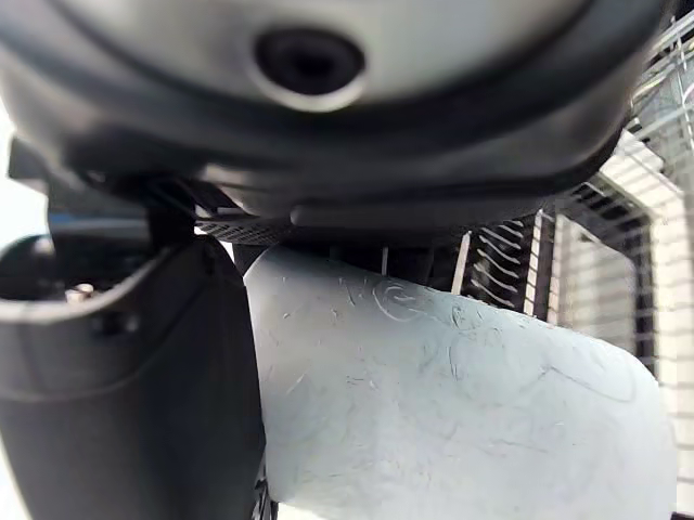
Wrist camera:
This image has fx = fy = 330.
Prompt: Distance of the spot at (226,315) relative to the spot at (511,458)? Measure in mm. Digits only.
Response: 79

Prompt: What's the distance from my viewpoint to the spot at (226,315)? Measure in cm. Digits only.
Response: 6.7

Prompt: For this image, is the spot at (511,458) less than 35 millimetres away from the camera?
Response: no

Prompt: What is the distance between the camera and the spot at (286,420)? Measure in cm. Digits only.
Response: 8.5

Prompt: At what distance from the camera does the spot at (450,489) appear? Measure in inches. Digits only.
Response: 3.3

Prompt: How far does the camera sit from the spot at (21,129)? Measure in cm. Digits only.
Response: 4.7

